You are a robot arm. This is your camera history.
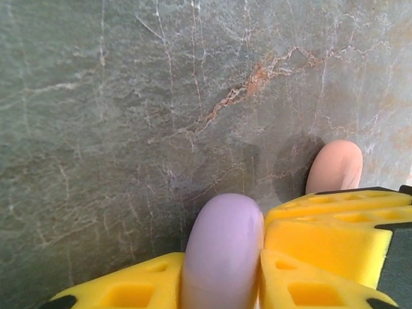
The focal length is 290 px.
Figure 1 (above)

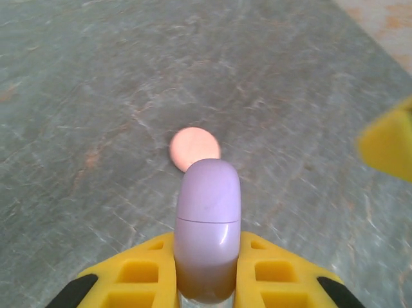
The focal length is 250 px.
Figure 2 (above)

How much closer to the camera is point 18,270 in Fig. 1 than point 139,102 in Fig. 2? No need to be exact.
21 cm
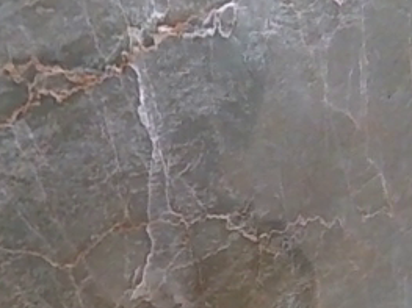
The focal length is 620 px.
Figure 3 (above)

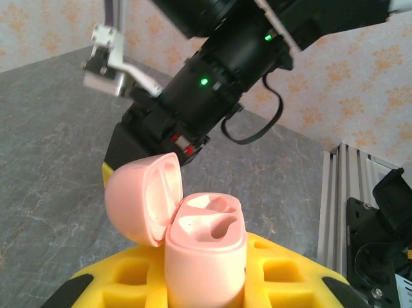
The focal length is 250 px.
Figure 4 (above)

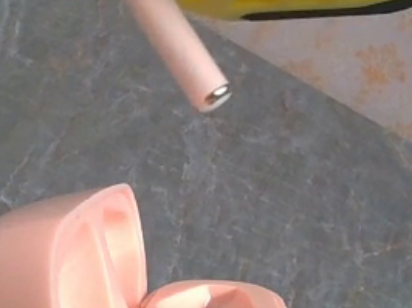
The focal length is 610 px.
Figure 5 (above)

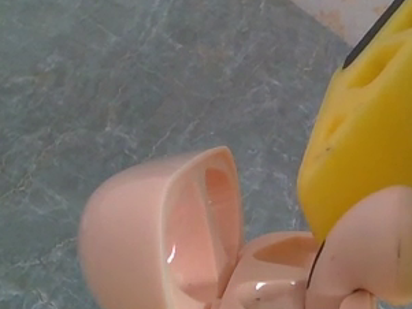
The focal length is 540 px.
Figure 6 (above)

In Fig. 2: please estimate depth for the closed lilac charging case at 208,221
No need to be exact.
Roughly 7 cm
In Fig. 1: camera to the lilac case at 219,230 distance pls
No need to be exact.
Roughly 8 cm
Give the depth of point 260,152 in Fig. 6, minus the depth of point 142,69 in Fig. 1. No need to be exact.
39 cm
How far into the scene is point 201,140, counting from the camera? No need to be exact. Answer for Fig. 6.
Roughly 45 cm
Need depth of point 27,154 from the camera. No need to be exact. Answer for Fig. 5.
Roughly 44 cm
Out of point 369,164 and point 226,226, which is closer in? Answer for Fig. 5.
Point 226,226
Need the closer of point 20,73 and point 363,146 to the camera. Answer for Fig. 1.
Point 20,73
